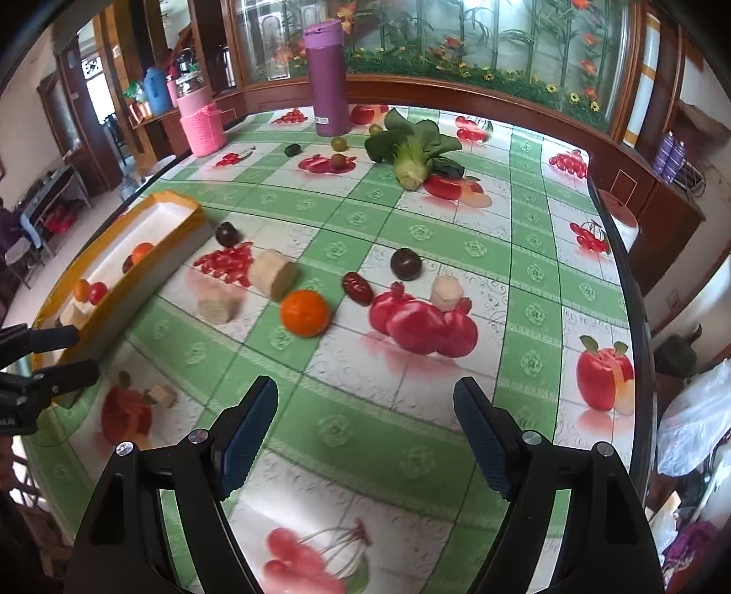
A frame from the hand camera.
The point at (343, 529) is it farther from camera than the point at (337, 278)? True or false?
False
Please tell me the depth of the point at (465, 339) as seen from the camera. I need it in centimetres. Digits only.
20.6
Give the depth of the point at (439, 88) relative to the camera. I need it in centimetres. Digits only.
83.7
Estimate the true distance between the point at (509, 453) and the point at (379, 355). I need it in centimetres. Digits only.
14.0
Find the depth of the point at (379, 355). I need it in centimetres. Digits only.
20.2
checking depth order, the point at (524, 235) or the point at (509, 453) nearer the camera?
point at (509, 453)
